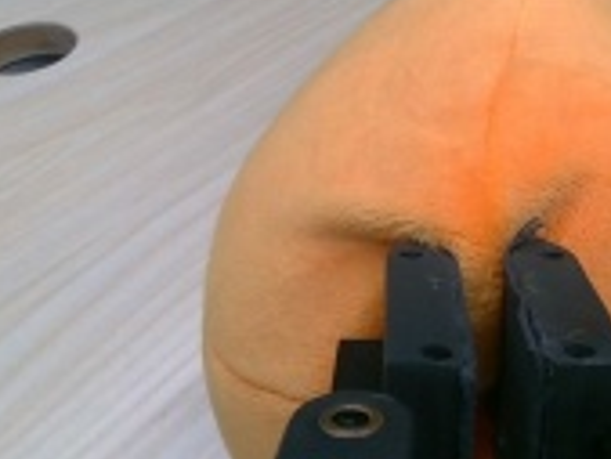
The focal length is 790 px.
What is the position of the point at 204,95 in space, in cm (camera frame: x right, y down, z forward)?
(-4.3, -5.9, 35.6)

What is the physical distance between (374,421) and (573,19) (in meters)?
0.08

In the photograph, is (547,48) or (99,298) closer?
(547,48)

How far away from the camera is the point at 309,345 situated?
4.38 inches

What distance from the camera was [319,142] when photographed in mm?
119

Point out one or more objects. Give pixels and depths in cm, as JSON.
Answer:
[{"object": "orange fabric", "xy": [482, 243], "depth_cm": 10.3}]

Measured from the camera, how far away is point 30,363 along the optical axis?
0.25m

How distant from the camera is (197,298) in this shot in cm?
26.6

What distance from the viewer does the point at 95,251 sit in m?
0.29

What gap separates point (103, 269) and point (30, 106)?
0.378 feet

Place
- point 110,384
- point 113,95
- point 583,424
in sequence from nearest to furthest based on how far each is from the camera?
point 583,424
point 110,384
point 113,95

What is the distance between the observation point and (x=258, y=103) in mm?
350

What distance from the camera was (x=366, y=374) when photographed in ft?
0.30

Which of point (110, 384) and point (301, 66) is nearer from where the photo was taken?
point (110, 384)

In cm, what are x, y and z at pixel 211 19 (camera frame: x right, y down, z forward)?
(-4.6, -10.6, 40.9)

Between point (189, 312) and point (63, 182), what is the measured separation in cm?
9.1

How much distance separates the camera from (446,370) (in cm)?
7.5
